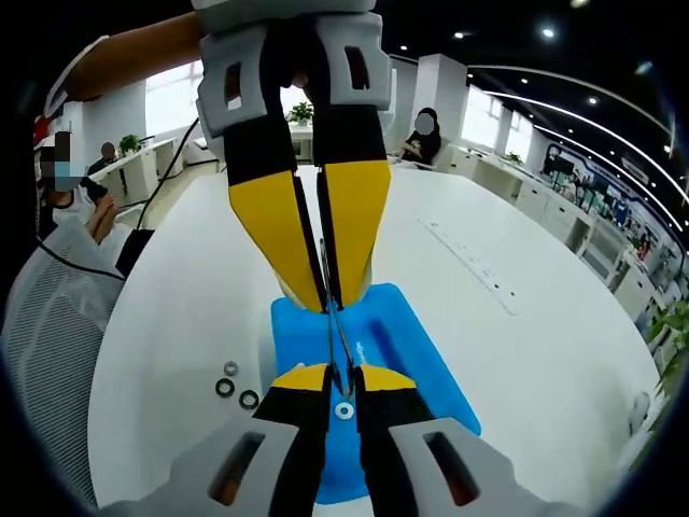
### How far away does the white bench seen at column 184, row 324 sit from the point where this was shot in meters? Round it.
0.21

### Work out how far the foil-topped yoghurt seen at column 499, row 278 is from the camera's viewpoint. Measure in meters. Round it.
Not in frame

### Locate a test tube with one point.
Not in the image

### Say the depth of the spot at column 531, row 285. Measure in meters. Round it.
0.33

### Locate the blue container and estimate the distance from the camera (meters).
column 409, row 367, 0.19 m

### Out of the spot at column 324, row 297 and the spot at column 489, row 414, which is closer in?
spot at column 324, row 297

